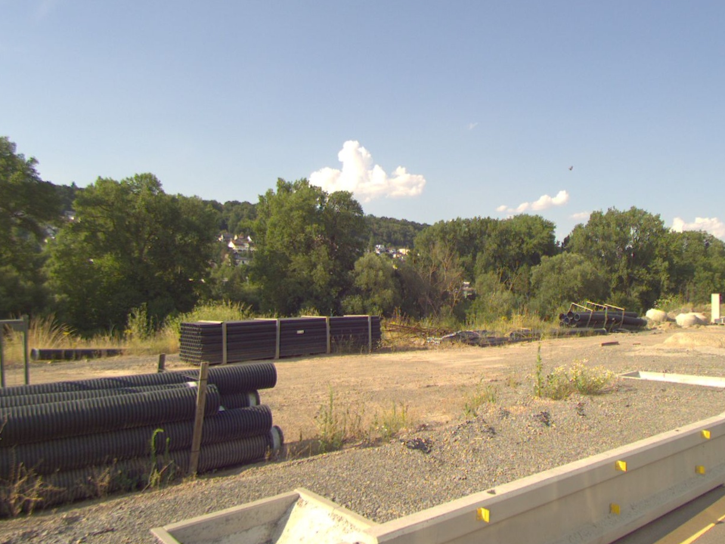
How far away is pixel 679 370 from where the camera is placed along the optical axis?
440 inches

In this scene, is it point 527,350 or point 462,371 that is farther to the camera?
point 527,350

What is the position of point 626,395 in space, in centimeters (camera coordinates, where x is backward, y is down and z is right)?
(-853, 175, 389)

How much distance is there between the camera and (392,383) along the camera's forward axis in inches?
437

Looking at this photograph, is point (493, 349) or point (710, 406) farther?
point (493, 349)

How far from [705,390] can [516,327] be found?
57.1ft

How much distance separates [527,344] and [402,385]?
11.4 m

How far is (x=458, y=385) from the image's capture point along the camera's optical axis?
11.0 metres

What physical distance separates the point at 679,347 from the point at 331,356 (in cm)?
1013

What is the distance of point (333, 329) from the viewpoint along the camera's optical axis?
17.3 m

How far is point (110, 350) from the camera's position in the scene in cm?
1734

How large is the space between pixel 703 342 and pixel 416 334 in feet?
30.4

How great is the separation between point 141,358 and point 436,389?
339 inches

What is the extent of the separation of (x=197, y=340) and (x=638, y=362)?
10458 millimetres

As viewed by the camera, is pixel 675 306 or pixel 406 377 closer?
pixel 406 377

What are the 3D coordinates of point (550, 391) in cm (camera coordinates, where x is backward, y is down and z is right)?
(-912, 179, 295)

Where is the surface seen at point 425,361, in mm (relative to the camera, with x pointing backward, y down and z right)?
(-15038, 2212, 1618)

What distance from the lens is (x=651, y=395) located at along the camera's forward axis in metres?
8.87

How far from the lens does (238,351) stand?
15.3 meters

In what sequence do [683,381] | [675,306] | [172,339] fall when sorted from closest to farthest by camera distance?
[683,381], [172,339], [675,306]

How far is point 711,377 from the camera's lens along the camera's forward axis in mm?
10695

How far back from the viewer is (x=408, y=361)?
49.0 feet

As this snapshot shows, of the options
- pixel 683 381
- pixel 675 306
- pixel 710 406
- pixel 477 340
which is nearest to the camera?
pixel 710 406
